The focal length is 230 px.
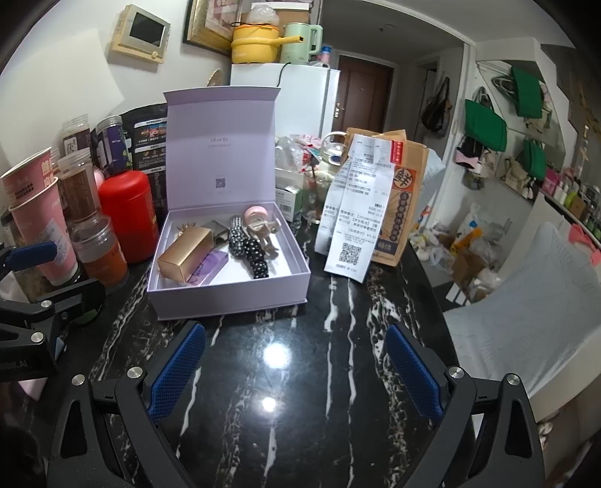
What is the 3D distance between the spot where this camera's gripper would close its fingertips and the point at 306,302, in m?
0.219

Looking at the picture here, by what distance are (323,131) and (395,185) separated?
796mm

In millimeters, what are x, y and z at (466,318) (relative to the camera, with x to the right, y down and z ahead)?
(620, 226, 652)

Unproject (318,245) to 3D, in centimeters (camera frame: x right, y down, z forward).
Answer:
(4.1, -2.0, 42.0)

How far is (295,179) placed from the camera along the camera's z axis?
49.9 centimetres

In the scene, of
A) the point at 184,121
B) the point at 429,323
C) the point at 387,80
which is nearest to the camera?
the point at 429,323

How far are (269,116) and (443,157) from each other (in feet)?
6.038

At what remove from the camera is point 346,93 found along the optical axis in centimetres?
304.8

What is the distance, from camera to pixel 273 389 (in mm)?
234

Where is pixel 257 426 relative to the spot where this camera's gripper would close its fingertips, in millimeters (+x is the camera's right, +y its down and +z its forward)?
(-43, 145, 66)

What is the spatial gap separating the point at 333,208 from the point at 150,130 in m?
0.402

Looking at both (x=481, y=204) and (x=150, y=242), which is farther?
(x=481, y=204)

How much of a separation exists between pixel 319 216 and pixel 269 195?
12.9cm

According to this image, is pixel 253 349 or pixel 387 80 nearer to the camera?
pixel 253 349

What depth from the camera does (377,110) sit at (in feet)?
10.254

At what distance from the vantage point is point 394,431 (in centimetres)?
19.4

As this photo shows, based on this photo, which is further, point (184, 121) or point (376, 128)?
point (376, 128)

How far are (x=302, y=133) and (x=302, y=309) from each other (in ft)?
3.050

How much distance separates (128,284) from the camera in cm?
32.1

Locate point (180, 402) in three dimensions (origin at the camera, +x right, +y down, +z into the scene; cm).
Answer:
(-13.1, 16.6, 20.0)

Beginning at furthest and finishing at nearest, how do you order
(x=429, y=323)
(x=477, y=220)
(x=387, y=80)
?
1. (x=387, y=80)
2. (x=477, y=220)
3. (x=429, y=323)

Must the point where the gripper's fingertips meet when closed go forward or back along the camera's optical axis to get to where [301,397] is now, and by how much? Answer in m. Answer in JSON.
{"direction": "forward", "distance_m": 0.100}

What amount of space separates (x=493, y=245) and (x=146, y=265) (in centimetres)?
223.0

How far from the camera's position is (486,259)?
53.56 inches

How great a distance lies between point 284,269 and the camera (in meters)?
0.393

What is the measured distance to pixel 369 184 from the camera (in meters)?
0.364

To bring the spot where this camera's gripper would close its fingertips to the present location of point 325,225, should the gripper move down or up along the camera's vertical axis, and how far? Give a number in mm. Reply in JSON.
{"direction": "up", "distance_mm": 92}
